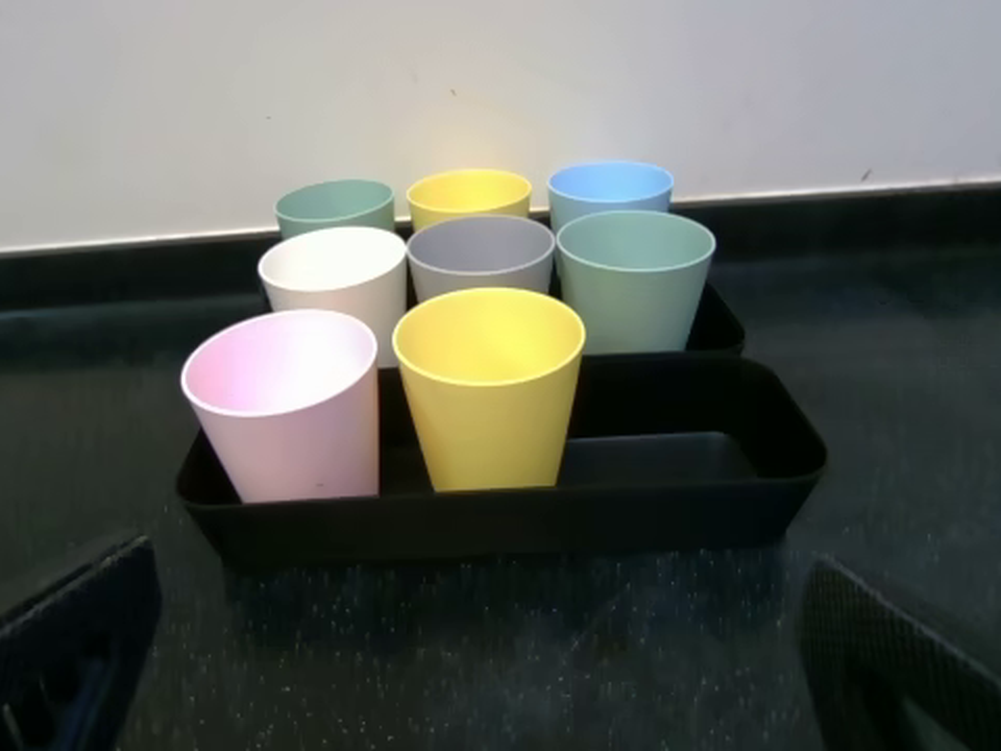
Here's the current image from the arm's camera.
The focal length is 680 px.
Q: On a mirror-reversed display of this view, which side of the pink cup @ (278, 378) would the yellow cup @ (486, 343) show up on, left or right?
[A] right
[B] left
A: B
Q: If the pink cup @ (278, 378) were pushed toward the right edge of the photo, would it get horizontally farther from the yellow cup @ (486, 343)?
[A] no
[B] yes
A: A
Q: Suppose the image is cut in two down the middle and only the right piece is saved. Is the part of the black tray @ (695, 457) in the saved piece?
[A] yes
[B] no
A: A
